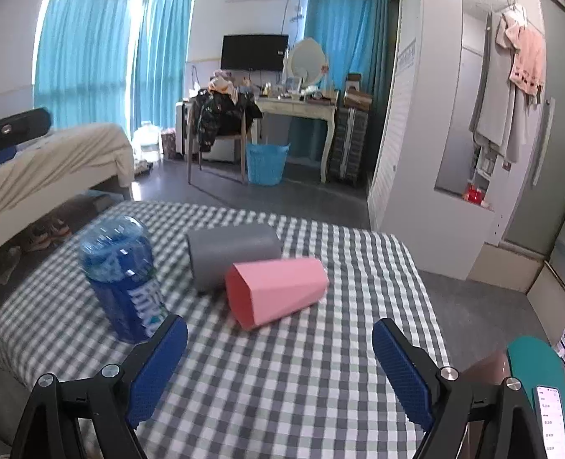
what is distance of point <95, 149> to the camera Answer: It's about 120.5 cm away.
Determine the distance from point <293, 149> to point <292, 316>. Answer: Somewhere around 256.9 cm.
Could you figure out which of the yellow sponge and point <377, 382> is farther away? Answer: I can't answer that: there isn't a yellow sponge in the photo.
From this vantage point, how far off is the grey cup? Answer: Close to 27.2 cm.
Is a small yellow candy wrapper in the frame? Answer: No.
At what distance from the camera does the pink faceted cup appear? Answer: Depth: 23.4 cm.
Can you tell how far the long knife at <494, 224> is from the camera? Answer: I don't see any long knife in this image.
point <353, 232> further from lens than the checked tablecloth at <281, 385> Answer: Yes.
